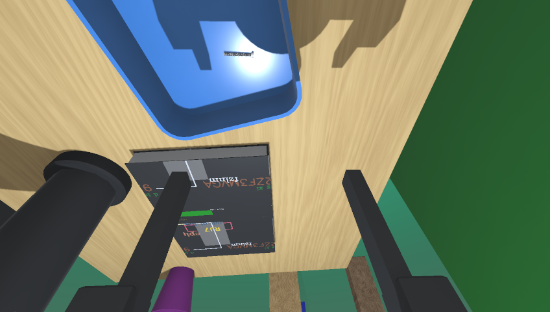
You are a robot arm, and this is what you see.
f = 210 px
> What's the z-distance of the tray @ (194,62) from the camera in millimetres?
The tray @ (194,62) sits about 197 mm away.
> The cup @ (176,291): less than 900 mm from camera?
Yes.
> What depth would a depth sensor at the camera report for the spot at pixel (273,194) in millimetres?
About 330 mm from the camera.
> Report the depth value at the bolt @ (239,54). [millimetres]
That's 191 mm.
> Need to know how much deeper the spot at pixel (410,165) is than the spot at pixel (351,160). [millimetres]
Around 362 mm, I think.
